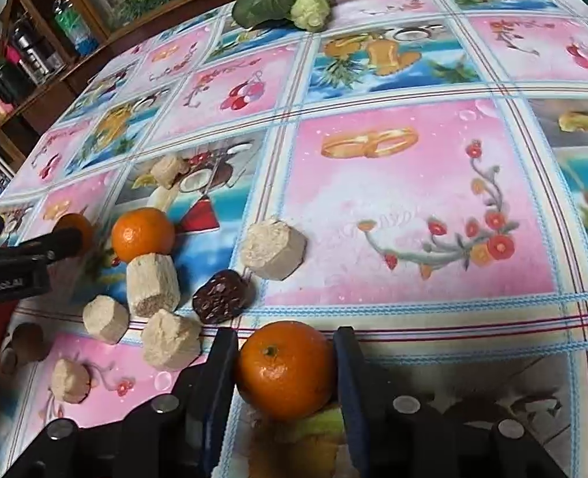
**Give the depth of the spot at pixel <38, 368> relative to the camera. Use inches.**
6.9

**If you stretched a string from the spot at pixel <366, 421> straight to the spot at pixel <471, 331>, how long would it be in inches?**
2.6

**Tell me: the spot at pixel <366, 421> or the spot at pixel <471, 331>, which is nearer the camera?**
spot at pixel <366, 421>

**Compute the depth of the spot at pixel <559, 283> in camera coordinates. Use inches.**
4.3

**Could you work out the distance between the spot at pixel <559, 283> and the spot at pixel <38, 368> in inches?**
11.2

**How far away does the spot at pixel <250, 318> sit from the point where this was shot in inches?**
5.9

